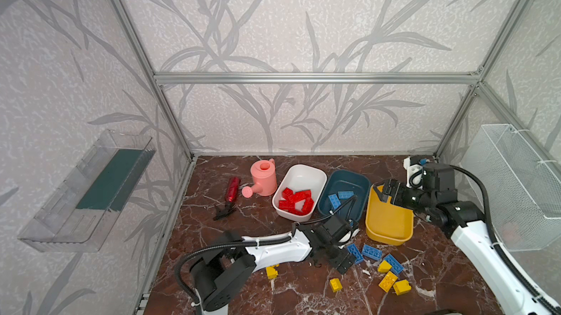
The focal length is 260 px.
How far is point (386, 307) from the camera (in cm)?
81.3
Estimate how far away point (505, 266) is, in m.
0.450
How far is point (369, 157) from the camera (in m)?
1.223
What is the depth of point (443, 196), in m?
0.587
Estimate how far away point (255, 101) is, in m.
1.059
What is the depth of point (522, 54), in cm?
80.8
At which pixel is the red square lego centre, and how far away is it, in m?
(287, 193), 1.039 m
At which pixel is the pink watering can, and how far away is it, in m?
(264, 172), 1.013 m
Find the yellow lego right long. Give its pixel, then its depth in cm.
(386, 283), 84.9 cm
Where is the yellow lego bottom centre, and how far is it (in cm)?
(336, 285), 82.9 cm
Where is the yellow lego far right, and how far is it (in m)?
(403, 286), 0.830 m
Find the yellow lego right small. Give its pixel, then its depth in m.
(384, 266), 0.869 m
